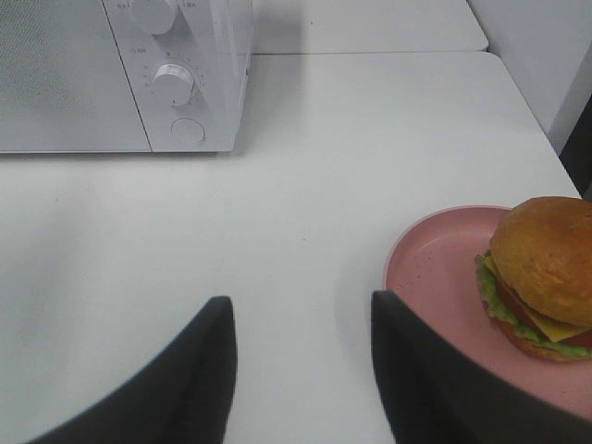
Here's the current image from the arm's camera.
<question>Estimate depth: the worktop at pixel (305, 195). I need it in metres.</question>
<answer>0.491</answer>
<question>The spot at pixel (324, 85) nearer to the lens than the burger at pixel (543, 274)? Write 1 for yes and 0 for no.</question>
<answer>0</answer>
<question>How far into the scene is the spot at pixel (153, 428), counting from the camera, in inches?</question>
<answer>2.6</answer>
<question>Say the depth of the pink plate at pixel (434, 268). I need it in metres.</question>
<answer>0.415</answer>
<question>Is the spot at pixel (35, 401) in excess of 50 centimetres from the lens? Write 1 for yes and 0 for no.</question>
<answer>0</answer>
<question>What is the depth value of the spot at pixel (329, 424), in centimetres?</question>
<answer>33.3</answer>
